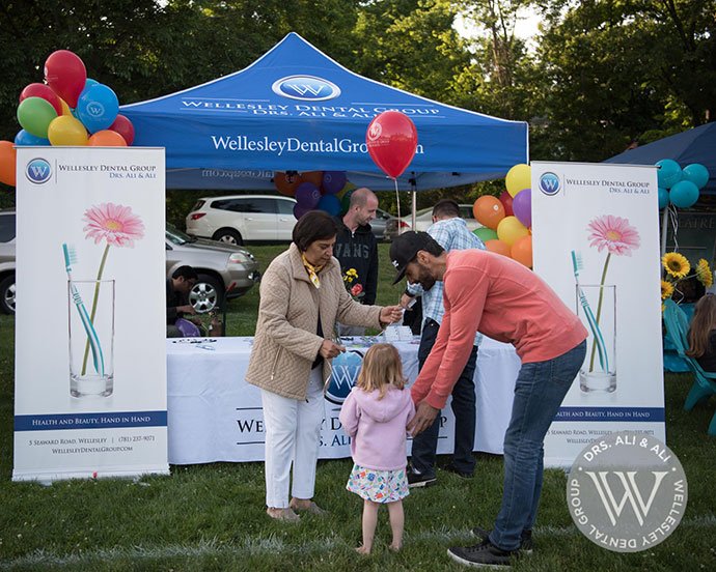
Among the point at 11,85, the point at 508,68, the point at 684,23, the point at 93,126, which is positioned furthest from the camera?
the point at 508,68

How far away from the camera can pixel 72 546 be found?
3805 mm

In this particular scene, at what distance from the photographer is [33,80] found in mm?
13836

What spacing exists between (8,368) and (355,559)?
227 inches

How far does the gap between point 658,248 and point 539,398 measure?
2.33 meters

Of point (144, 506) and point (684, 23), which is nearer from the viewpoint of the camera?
point (144, 506)

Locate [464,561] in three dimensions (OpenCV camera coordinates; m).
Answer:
(0.48, 1.25, 3.55)

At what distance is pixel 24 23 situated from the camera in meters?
15.4

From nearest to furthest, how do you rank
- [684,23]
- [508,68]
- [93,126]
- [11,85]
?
[93,126] < [11,85] < [684,23] < [508,68]

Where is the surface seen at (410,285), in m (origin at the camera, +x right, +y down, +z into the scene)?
(0.30, 0.00, 4.48)

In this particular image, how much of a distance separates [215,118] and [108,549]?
122 inches

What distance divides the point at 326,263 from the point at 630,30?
1513cm

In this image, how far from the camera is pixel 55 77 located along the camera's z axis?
5.49 meters

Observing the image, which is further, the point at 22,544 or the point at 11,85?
the point at 11,85

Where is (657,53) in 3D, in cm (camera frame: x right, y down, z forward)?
(602, -468, 1570)

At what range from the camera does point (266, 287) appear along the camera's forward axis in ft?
13.0

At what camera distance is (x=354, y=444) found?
368 cm

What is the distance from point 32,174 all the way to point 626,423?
405cm

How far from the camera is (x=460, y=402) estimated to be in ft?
16.3

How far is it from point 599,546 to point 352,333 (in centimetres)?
321

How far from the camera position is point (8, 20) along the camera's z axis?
1494cm

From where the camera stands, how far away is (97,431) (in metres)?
4.80

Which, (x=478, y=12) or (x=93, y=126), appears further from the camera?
(x=478, y=12)
